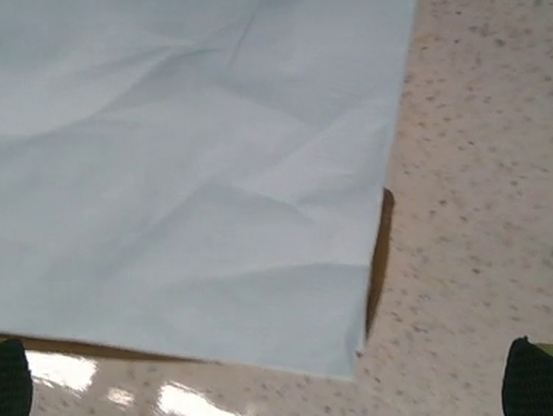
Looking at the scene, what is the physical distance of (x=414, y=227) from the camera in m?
0.272

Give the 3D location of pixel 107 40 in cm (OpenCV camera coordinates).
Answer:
(-5.6, -5.6, 18.3)

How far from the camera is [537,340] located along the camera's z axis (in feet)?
0.952

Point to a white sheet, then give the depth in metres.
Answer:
[113, 75], 0.185 metres

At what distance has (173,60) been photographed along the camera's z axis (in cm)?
18.7

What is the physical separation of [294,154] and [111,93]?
0.214 feet

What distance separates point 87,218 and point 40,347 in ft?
0.162

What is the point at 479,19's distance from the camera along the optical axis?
0.259 meters

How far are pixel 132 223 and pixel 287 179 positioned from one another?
55 mm

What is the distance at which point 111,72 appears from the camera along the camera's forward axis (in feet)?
0.608

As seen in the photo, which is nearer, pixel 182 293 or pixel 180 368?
pixel 182 293

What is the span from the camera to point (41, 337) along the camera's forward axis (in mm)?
199

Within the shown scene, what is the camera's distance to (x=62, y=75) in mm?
183

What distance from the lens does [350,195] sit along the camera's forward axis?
0.662 feet

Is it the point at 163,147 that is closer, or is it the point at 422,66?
the point at 163,147

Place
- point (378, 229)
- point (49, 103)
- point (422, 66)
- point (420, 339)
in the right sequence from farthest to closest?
point (420, 339) > point (422, 66) > point (378, 229) > point (49, 103)

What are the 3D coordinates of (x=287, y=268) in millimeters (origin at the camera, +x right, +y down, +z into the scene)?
(4, 21, 203)

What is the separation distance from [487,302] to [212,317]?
0.149 m
